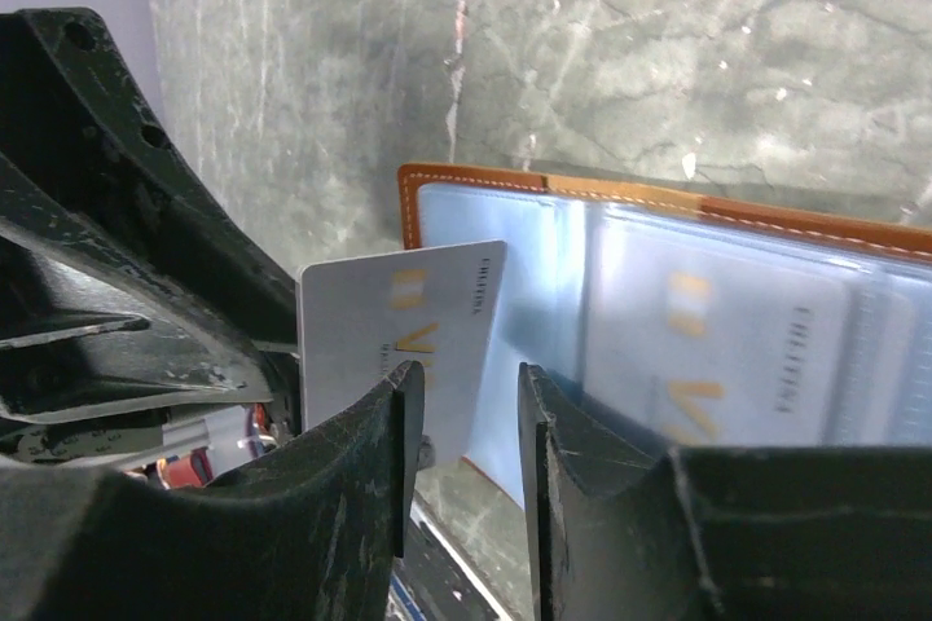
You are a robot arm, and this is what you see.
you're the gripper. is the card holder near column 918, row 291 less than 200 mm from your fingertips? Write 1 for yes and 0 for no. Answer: 1
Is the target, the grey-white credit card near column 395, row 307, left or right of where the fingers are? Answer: Should be left.
